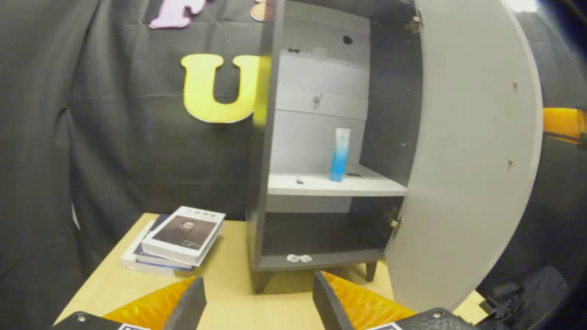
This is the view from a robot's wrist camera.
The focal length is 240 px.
From the viewpoint of this photo, the spot at pixel x=164, y=226 is 23.0 in away.
The distance from the camera to the spot at pixel x=251, y=328 comes out to 15.7 in.
The direct distance between the spot at pixel x=251, y=328 and the spot at pixel x=164, y=226 works out to 16.0 in.
The spot at pixel x=271, y=247 appears at a camera distance of 21.6 in.
Of the spot at pixel x=235, y=197 and the spot at pixel x=366, y=145, the camera is farther from the spot at pixel x=235, y=197.
From the viewpoint of this photo, the spot at pixel x=333, y=209 is 31.6 in away.
Relative to the camera, the spot at pixel x=322, y=210 sits at a depth of 31.2 in.
The vector from the spot at pixel x=235, y=197 to the spot at pixel x=271, y=247 has a length of 16.5 in.
